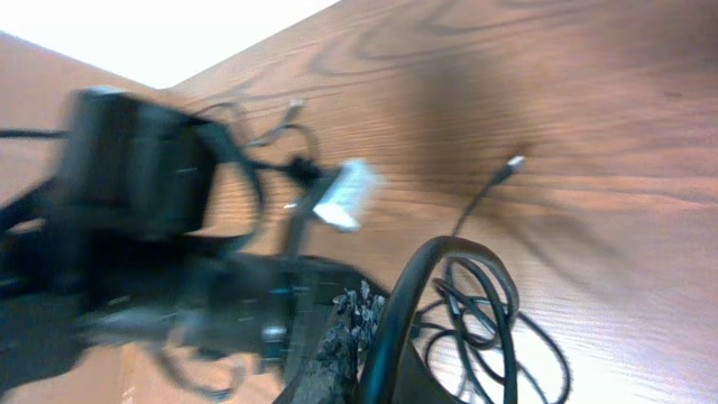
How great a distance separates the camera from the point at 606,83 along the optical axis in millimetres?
332

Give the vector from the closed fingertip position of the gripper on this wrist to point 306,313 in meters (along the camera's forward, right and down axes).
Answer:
(0.089, -0.024, 0.022)

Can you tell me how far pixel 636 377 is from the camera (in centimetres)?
29.2

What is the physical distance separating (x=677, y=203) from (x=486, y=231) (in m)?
0.154

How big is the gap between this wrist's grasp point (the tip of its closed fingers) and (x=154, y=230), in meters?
0.120

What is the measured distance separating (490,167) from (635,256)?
0.486 ft

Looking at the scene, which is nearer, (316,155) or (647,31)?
(647,31)

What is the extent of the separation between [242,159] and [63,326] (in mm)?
104

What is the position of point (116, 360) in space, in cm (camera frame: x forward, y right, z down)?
(79.0, -52.4, 35.2)

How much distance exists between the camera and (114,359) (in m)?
0.788

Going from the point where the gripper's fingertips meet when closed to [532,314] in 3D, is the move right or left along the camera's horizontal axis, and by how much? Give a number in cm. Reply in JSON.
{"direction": "right", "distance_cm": 16.8}

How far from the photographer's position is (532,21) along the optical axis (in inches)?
14.94

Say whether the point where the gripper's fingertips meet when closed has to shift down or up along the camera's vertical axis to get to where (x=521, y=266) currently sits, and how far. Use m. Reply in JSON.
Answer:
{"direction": "down", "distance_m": 0.030}

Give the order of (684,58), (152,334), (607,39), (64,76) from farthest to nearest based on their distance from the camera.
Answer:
(64,76), (607,39), (684,58), (152,334)

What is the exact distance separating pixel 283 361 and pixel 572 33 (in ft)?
1.279

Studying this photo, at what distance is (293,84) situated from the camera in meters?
0.595

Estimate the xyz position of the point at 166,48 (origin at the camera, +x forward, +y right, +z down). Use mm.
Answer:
(720, -377, -302)

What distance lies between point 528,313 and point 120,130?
355 millimetres

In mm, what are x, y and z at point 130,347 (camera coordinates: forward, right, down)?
(803, -500, 327)

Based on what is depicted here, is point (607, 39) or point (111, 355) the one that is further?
point (111, 355)

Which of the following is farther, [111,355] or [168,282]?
[111,355]

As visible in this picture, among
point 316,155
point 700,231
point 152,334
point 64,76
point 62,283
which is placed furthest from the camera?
point 64,76

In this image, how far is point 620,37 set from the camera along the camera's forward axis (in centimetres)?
33.0

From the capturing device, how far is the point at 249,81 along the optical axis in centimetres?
67.2

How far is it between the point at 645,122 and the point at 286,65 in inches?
19.71

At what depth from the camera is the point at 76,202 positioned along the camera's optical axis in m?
0.148

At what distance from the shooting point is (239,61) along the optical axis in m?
0.703
